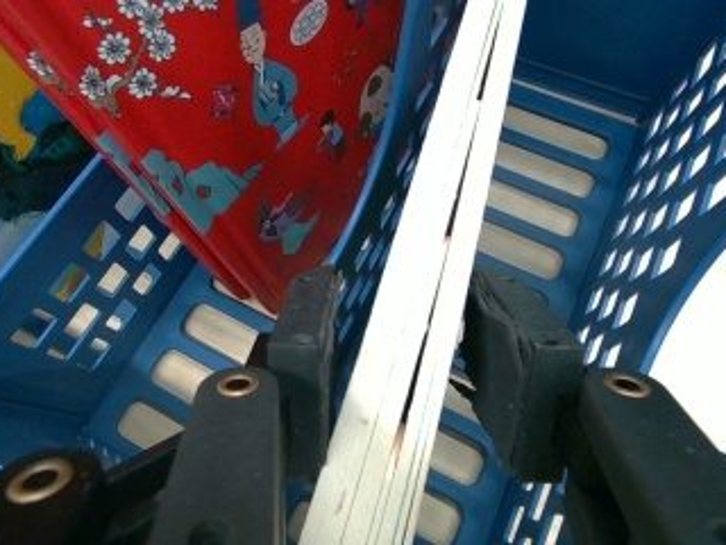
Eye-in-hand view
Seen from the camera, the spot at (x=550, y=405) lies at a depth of 73 mm.
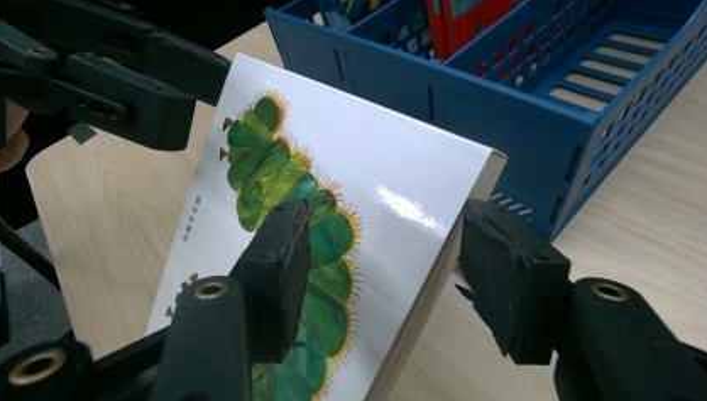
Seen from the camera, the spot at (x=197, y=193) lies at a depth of 178 mm.
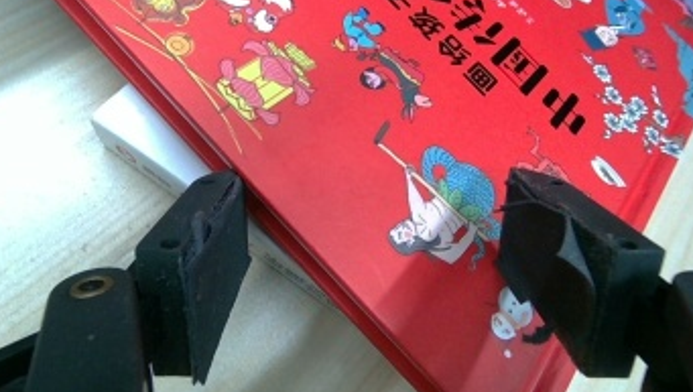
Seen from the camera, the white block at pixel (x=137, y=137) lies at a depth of 95 mm.
